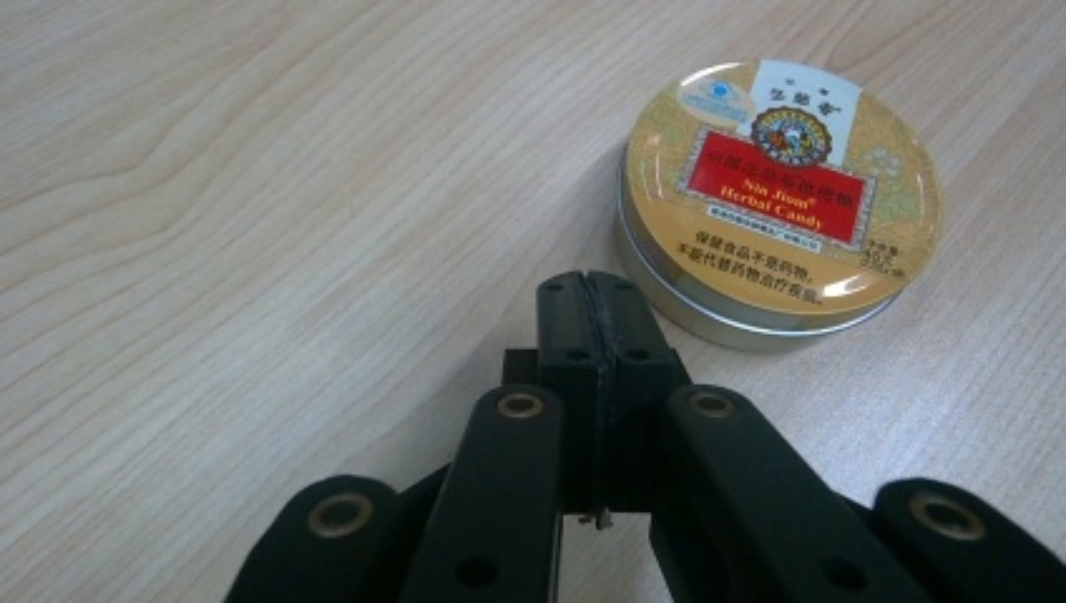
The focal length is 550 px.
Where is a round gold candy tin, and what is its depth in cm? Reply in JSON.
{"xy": [778, 194], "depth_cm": 12.1}
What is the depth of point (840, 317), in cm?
11.4
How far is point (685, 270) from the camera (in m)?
0.116
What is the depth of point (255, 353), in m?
0.132
